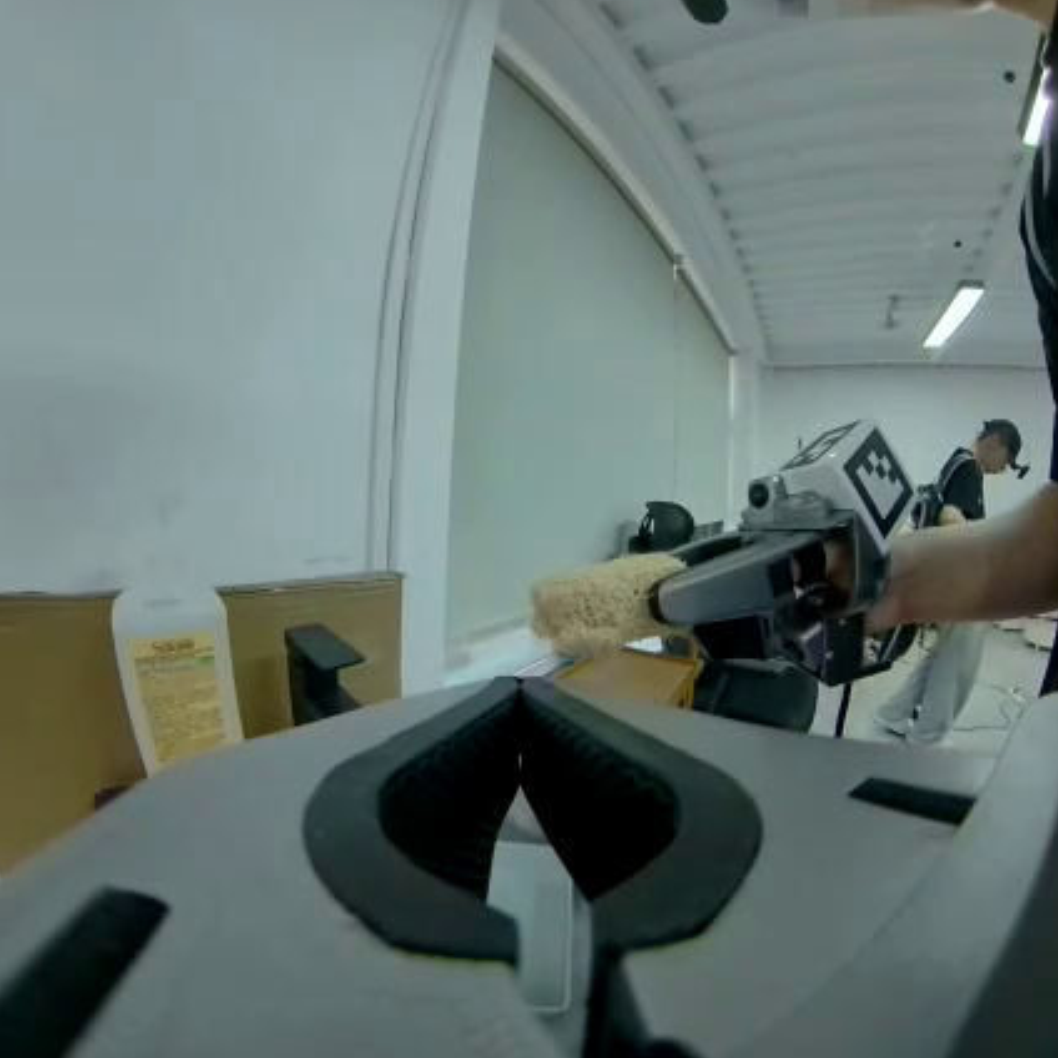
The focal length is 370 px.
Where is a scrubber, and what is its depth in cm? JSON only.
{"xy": [597, 600], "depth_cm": 18.8}
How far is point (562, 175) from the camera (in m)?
1.184
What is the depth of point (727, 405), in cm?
321.8
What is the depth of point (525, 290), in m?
1.043
